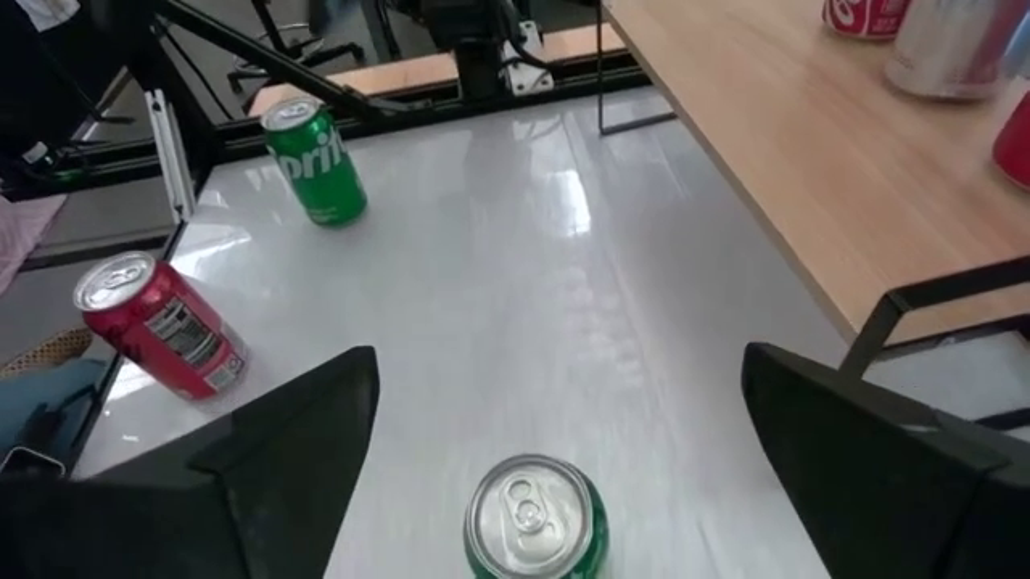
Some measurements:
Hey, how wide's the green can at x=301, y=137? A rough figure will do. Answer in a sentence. That'd be about 6 cm.
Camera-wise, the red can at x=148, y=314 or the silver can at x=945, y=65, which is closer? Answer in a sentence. The silver can sits closer.
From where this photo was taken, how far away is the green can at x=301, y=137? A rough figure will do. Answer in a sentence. That's 48 cm.
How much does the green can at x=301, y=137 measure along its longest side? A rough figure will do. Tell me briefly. Around 13 cm, longest side.
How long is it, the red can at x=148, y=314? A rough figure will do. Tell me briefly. Looks like 13 cm.
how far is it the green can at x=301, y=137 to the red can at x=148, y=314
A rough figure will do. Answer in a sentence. I'd say 20 cm.
